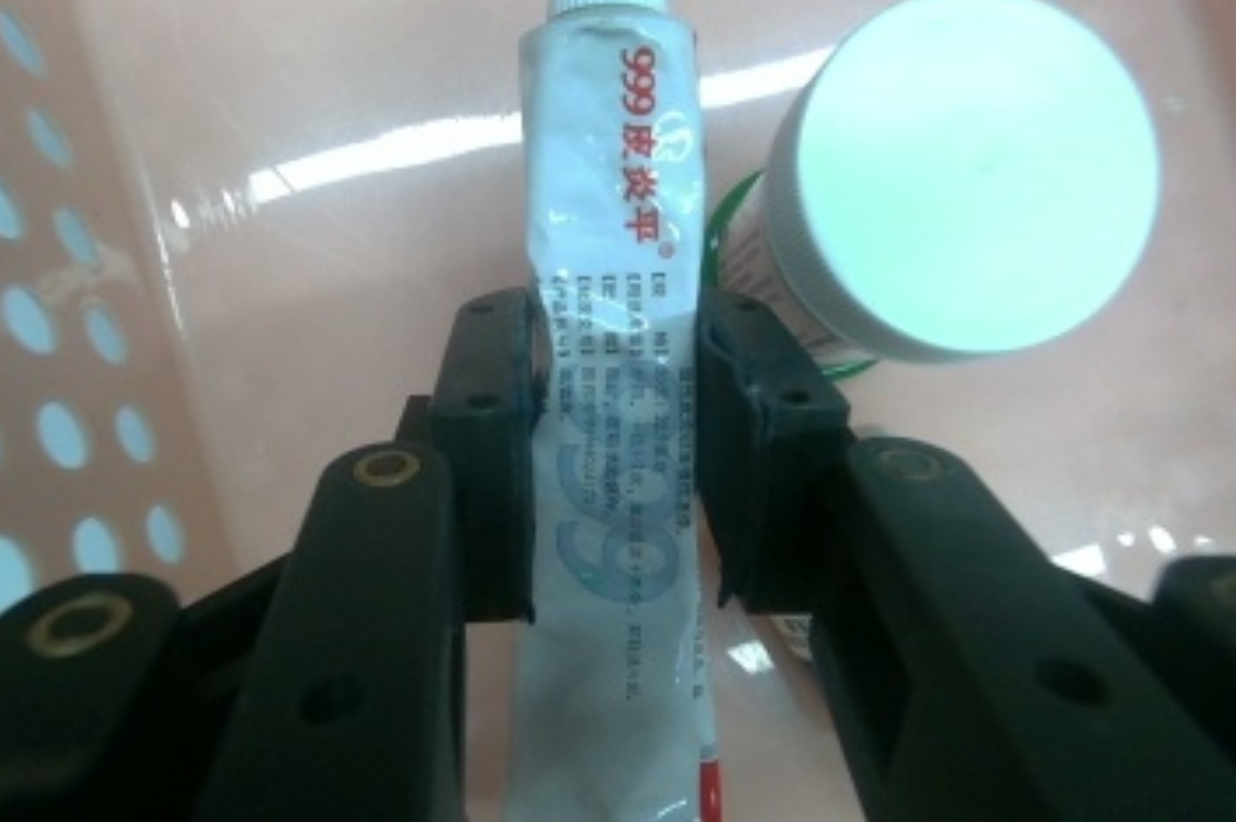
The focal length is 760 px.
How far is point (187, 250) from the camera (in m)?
0.13
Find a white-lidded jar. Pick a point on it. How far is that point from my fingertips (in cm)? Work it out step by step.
Where the fingertips would meet: pixel (601, 370), depth ~ 10.8 cm
White-lidded jar: pixel (936, 232), depth ~ 8.2 cm
Forward = object depth - fingertip depth = 8.2 - 10.8 = -2.6 cm
Right of the fingertips ~ 3.5 cm
Down from the fingertips ~ -1.4 cm
Total distance = sqrt(forward**2 + right**2 + down**2) = sqrt((-2.6)**2 + 3.5**2 + (-1.4)**2) = 4.6 cm
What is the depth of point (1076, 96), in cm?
8.2
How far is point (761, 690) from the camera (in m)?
0.14
